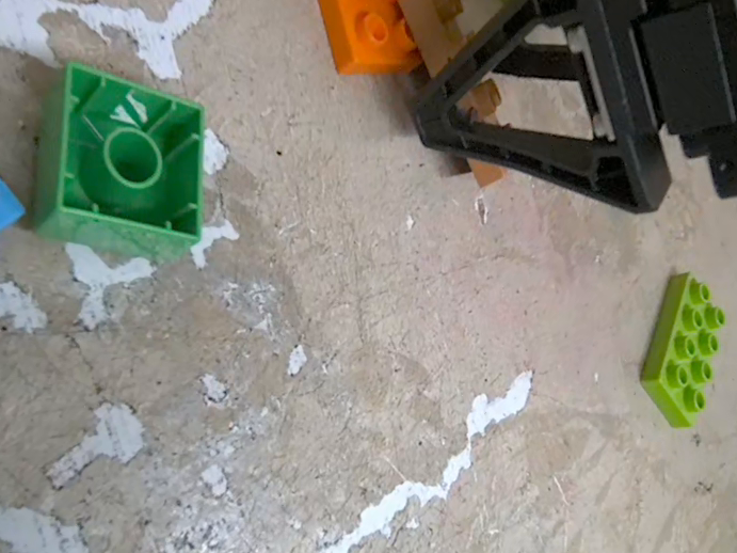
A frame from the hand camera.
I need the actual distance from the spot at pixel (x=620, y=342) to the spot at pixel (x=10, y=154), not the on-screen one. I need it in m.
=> 0.244
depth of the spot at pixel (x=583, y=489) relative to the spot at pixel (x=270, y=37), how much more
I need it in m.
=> 0.052
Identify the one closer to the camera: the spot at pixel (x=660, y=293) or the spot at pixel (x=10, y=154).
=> spot at pixel (x=10, y=154)
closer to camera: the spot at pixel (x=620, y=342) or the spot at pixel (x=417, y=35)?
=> spot at pixel (x=417, y=35)
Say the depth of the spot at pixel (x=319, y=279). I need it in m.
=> 0.213
